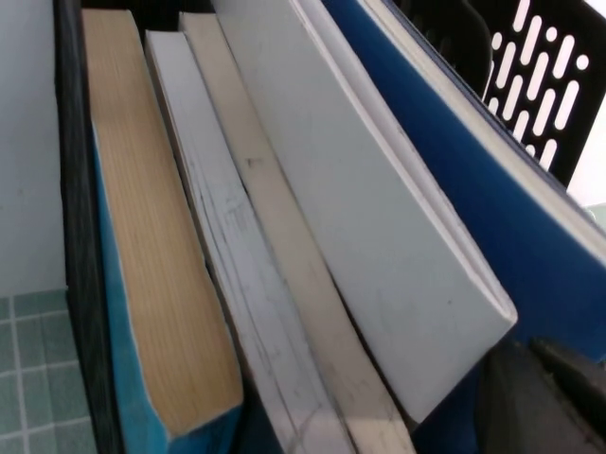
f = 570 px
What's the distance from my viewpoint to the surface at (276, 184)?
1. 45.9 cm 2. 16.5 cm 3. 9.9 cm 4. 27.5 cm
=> 2
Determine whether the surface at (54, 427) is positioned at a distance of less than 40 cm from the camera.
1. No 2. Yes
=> 2
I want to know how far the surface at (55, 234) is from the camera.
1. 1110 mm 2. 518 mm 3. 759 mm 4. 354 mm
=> 4
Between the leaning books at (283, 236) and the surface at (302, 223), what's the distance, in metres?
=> 0.008 m
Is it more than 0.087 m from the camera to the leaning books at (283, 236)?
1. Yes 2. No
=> 1
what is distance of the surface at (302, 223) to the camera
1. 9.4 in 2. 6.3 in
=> 2
